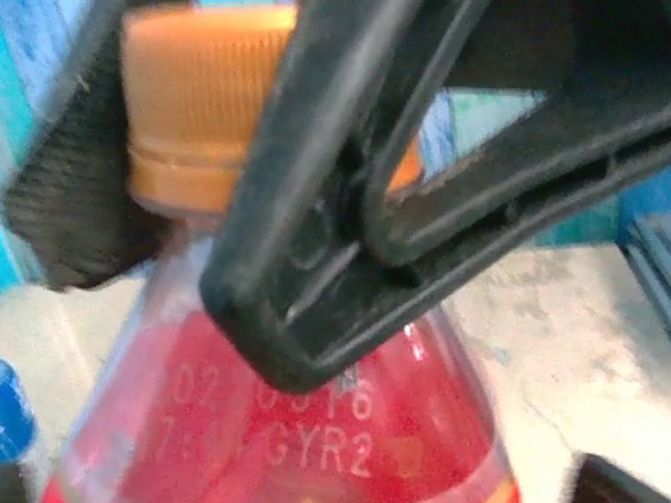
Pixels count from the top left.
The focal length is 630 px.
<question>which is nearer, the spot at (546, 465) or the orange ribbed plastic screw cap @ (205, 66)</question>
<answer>Pretty sure it's the orange ribbed plastic screw cap @ (205, 66).</answer>
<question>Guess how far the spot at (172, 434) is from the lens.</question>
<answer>6.6cm.</answer>
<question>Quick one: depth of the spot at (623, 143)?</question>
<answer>Around 7.5cm.</answer>
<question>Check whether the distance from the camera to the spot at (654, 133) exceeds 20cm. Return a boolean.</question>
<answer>False</answer>
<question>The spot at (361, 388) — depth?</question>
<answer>Looks like 6.4cm.</answer>
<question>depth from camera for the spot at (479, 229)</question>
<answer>6.3cm.</answer>
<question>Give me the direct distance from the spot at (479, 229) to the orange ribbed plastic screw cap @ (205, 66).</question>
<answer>Somewhere around 3.1cm.</answer>
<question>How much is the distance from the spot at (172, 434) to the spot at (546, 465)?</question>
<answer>approx 36.9cm</answer>
